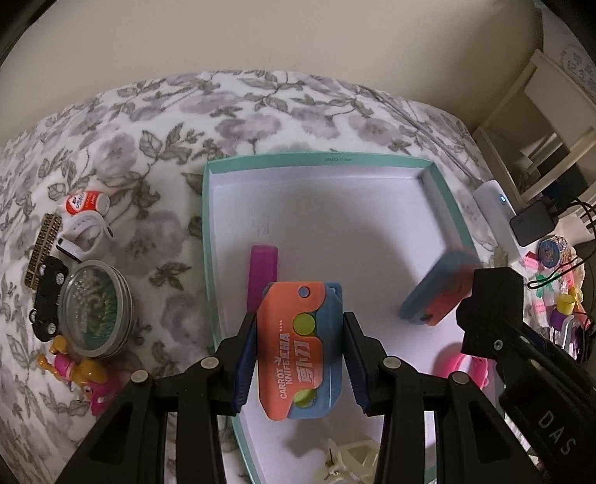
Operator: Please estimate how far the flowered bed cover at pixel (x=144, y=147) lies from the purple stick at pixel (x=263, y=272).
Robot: About 193 mm.
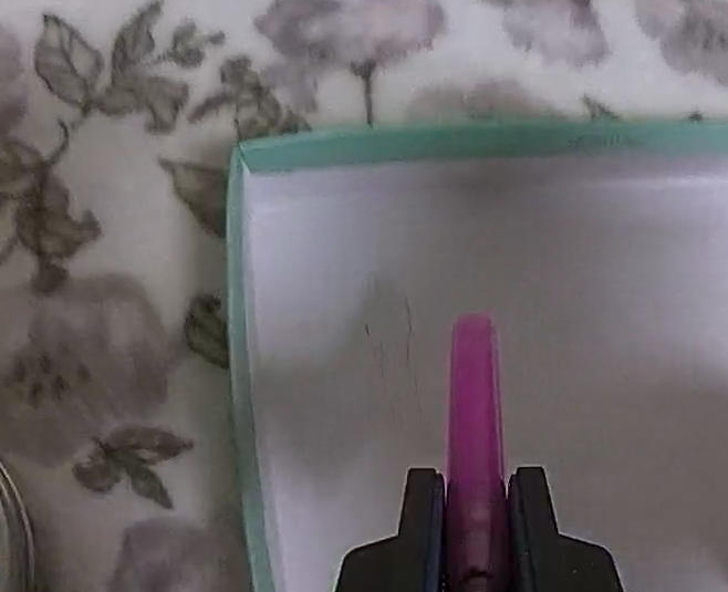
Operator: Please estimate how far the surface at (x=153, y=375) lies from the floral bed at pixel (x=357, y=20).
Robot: About 148 mm.
